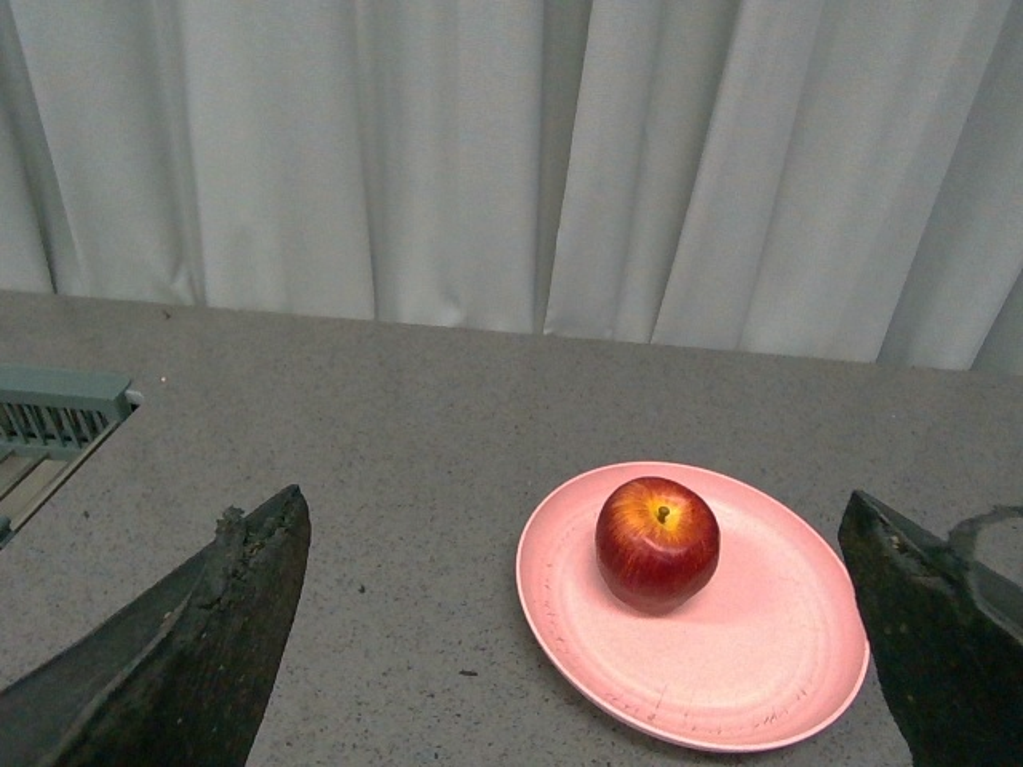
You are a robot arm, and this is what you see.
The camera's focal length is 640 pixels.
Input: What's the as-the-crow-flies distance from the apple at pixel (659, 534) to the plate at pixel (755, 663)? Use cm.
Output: 10.2 cm
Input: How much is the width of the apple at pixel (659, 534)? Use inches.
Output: 3.1 in
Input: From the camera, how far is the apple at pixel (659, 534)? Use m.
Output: 0.392 m
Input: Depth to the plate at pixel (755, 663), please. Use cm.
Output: 39.4 cm
